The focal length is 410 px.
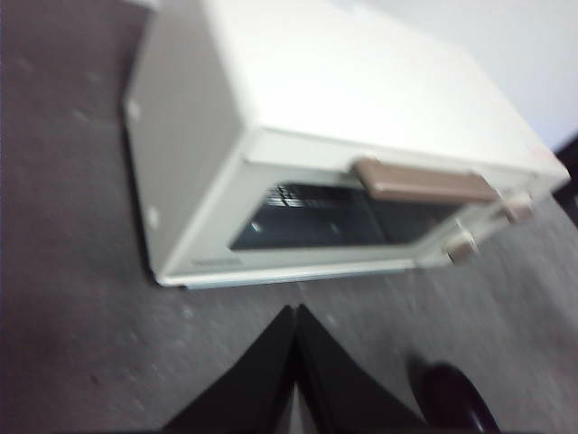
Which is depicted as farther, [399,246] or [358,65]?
[399,246]

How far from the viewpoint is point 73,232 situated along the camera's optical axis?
34.3 centimetres

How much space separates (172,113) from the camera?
0.298 meters

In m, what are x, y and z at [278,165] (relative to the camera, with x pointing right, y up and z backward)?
(-0.010, 0.031, -0.243)

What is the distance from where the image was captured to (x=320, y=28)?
1.052 ft

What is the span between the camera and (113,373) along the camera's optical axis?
29.4 cm

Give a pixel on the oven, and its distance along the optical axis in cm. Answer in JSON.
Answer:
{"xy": [298, 136], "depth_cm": 22.4}

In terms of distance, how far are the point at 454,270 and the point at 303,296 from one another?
0.274 meters

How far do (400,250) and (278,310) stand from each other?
0.493 ft

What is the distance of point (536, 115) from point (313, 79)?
937mm

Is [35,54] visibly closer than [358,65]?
No

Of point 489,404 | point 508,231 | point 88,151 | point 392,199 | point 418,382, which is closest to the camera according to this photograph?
point 392,199

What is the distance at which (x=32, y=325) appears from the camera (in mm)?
287

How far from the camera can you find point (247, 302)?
0.384 m

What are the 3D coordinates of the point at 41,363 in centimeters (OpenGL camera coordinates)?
(-17.1, -9.8, -27.6)

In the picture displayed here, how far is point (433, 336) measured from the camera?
0.481 metres

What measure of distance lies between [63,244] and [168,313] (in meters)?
0.100

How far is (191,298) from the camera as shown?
358 millimetres
